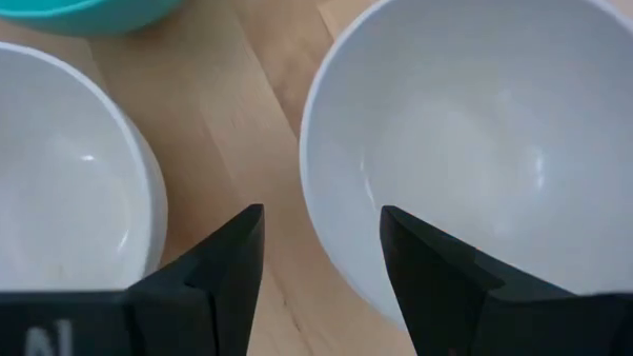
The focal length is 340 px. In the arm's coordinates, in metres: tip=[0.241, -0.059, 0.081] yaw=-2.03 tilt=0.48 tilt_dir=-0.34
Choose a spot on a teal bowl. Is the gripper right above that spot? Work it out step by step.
Teal bowl: pixel (78, 6)
Spot straight below the gripper: (322, 215)
Gap right in the picture ≈ -0.097 m
Gap up in the picture ≈ 0.081 m
Picture right, in the arm's axes = (cos(yaw), sin(yaw)) = (cos(-2.03), sin(-2.03)) = (-0.443, -0.896)
Picture up, in the arm's axes = (-sin(yaw), cos(yaw)) = (0.896, -0.443)
Move = gap right × picture right + gap up × picture up = -0.097 × (-0.443, -0.896) + 0.081 × (0.896, -0.443) = (0.116, 0.051) m
Target = tip + move = (0.241, -0.059) + (0.116, 0.051) = (0.357, -0.008) m
Distance to move = √(0.116² + 0.051²) = 0.127 m
Lined up (within 0.02 m)? 0.127 ≥ 0.02, so no
